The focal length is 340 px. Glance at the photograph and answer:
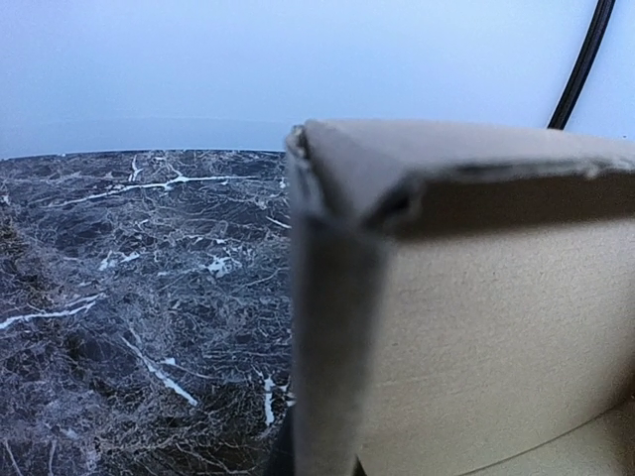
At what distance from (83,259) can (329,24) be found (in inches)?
17.69

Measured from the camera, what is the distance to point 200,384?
23.0 centimetres

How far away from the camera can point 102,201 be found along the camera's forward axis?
0.358m

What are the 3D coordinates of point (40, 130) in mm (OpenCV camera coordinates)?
(-432, -175, 408)

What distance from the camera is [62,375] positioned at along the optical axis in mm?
201

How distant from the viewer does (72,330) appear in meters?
0.232

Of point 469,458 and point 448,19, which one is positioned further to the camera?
point 448,19

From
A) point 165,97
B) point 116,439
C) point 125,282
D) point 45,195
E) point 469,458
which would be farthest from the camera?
point 165,97

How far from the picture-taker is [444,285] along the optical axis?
0.315ft

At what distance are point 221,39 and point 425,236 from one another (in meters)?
0.458

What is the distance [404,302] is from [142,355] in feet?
0.733

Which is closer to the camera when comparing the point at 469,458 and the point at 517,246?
the point at 517,246

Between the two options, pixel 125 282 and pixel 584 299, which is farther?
pixel 125 282

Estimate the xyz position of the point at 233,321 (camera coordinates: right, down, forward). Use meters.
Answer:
(-0.064, 0.070, 0.280)

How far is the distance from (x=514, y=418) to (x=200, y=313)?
0.246 m

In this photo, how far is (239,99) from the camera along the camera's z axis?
1.585ft

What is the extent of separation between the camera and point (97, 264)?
290 mm

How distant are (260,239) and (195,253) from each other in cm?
7.1

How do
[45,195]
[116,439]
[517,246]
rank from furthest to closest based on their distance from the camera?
[45,195] > [116,439] > [517,246]

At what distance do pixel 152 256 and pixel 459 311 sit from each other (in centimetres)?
29.5

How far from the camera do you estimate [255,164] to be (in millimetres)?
483

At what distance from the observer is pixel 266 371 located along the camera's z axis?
0.822ft

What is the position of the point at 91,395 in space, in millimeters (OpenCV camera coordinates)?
(-161, 116, 199)
